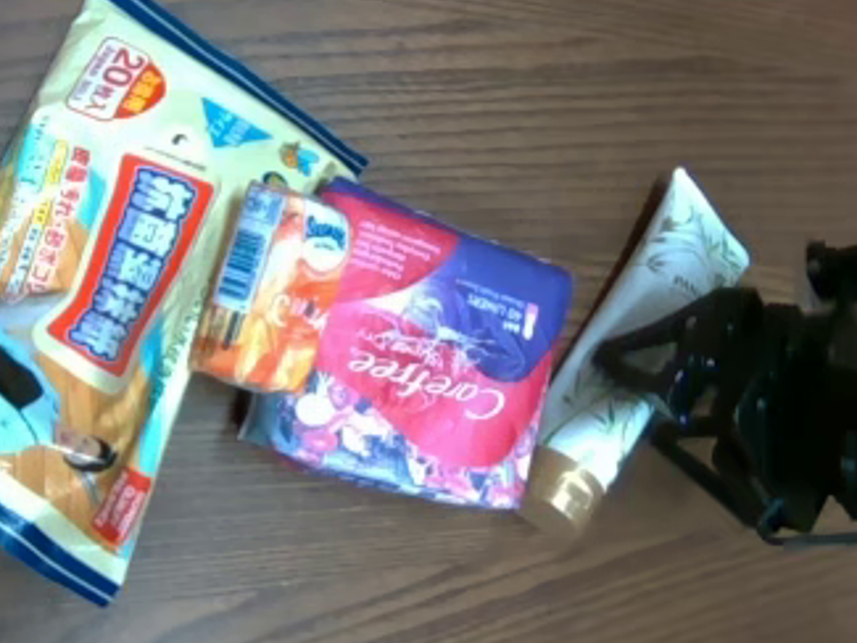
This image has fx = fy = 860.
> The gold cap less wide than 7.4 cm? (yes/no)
yes
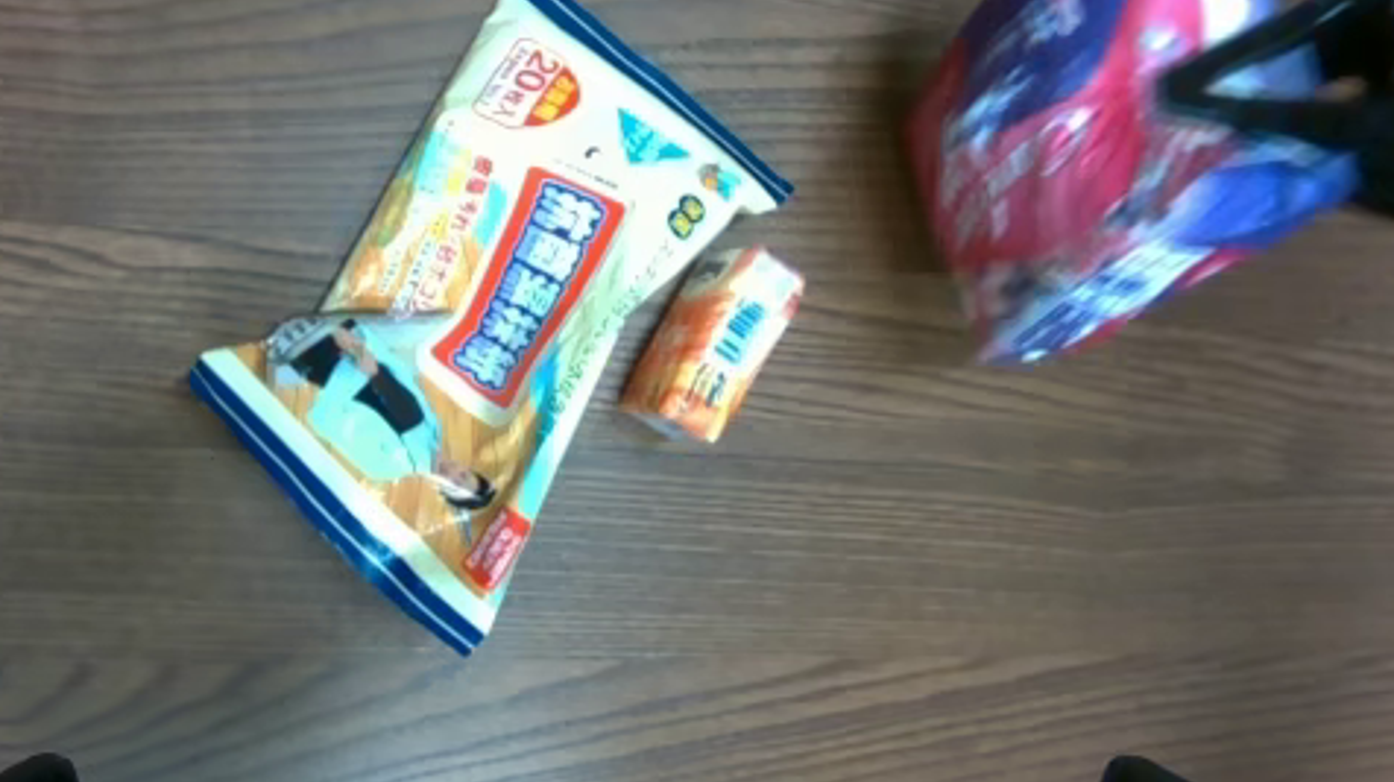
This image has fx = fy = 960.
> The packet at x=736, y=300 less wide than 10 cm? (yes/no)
yes
